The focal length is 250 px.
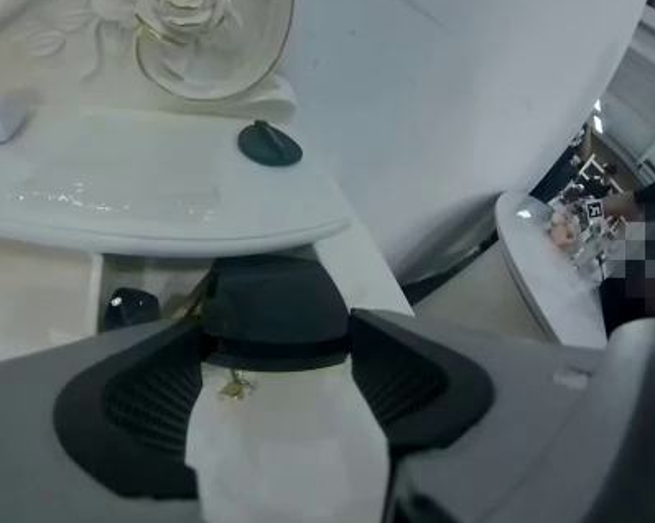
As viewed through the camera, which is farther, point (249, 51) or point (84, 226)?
point (249, 51)

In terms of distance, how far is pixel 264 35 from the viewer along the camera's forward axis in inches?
5.16

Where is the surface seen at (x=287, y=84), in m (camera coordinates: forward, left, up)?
(0.186, 0.031, 0.160)

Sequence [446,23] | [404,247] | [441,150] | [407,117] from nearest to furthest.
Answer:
[446,23] < [407,117] < [441,150] < [404,247]

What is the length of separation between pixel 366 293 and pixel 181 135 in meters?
0.232

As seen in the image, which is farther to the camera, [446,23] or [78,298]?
[446,23]

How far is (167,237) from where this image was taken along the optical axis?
0.351ft

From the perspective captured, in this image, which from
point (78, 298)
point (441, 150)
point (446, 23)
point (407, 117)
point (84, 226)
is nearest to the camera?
point (84, 226)

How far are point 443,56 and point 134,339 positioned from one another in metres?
0.414

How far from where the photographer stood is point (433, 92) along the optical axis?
30.7 cm

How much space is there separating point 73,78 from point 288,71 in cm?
19.9

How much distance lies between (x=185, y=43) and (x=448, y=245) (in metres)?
1.163

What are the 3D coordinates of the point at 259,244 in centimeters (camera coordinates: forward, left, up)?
(13.7, 3.8, 0.9)

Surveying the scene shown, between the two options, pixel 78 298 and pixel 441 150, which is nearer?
pixel 78 298

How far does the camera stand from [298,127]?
265 millimetres

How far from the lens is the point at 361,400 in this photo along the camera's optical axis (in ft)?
0.681

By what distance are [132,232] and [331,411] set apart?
18.7cm

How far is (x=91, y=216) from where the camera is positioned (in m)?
0.088

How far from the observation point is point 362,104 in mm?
275

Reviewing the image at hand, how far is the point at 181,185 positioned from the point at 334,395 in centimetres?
19.3

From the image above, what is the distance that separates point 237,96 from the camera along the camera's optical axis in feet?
0.541

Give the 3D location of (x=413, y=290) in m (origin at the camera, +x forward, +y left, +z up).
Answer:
(1.454, -0.487, -0.170)

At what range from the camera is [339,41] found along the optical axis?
0.193 m
